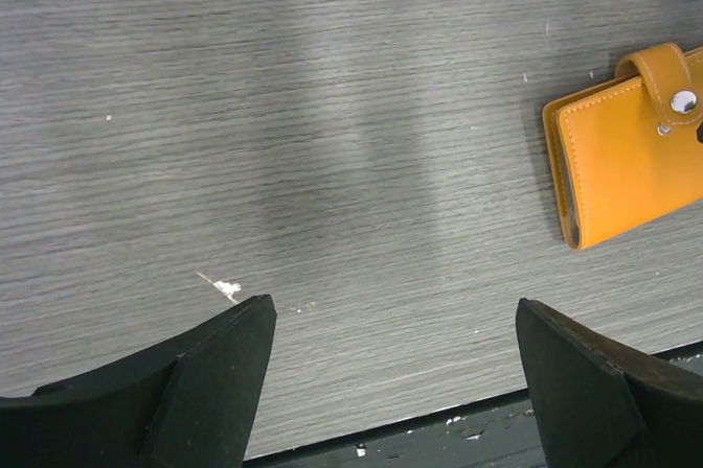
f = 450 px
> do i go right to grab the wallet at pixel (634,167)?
Yes
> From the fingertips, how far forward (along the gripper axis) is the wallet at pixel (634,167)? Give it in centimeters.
8
